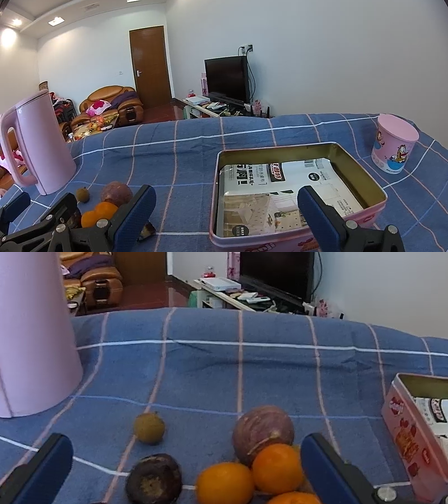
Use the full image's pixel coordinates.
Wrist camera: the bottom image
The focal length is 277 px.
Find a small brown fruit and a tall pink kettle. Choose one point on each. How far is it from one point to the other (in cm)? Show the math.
Small brown fruit: pixel (149, 427), depth ≈ 22.2 cm
Tall pink kettle: pixel (13, 315), depth ≈ 22.3 cm
Gap in the image plane ≈ 16.5 cm
Depth gap = 22.3 − 22.2 = 0.1 cm
Distance = √(gap in the image plane² + depth gap²) = √(16.5² + 0.1²) = 16.5 cm
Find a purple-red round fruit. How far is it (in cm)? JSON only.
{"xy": [263, 432], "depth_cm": 18.2}
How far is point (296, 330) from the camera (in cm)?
31.2
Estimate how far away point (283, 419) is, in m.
0.189
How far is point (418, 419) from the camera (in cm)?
17.1
